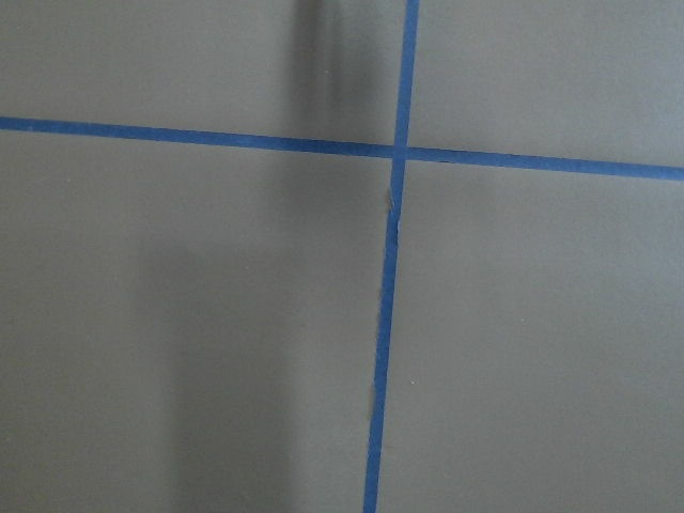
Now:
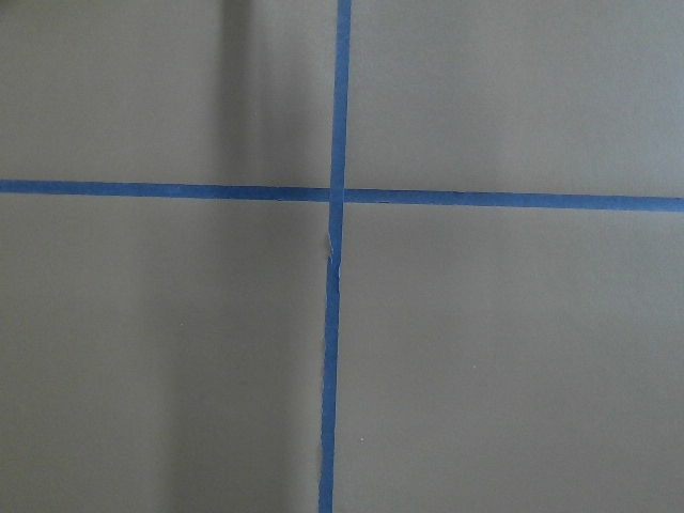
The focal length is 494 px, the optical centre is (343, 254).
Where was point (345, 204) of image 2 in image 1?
[407, 161]
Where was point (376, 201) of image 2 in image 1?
[437, 160]
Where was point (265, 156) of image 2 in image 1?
[333, 112]
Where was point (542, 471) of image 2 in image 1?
[579, 419]
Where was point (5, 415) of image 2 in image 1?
[74, 346]
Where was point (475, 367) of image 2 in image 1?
[521, 320]
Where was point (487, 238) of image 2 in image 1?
[539, 200]
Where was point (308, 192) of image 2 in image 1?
[372, 149]
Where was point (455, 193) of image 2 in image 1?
[511, 157]
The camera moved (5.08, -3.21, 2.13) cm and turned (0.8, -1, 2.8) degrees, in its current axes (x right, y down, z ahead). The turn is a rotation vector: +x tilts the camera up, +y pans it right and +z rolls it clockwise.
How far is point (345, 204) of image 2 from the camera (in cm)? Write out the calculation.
Same point in image 1: (407, 161)
Lens distortion: small
With the camera's turn undone = (407, 161) rotated by (-0.8, 1, -2.8) degrees = (411, 165)
Disparity in x = 411 - 345 = 66 px
Pixels from centre = 411 - 343 = 68 px
Depth = (focal length * move right - pixels from centre * move ahead) / disparity = (494 * 5.08 - 68 * 2.13) / 66 = (2509.52 - 144.84) / 66 = 2364.68 / 66 = 35.8 cm
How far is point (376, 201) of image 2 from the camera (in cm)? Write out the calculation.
Same point in image 1: (437, 160)
Lens distortion: small
With the camera's turn undone = (437, 160) rotated by (-0.8, 1, -2.8) degrees = (441, 162)
Disparity in x = 441 - 376 = 65 px
Pixels from centre = 441 - 343 = 98 px
Depth = (focal length * move right - pixels from centre * move ahead) / disparity = (494 * 5.08 - 98 * 2.13) / 65 = (2509.52 - 208.74) / 65 = 2300.78 / 65 = 35.4 cm
